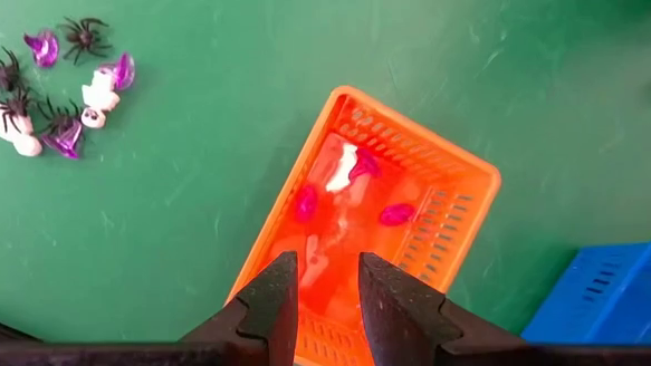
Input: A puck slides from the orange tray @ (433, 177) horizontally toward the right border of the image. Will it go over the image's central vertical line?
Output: no
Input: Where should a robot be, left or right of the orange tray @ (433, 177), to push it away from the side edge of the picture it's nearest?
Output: right
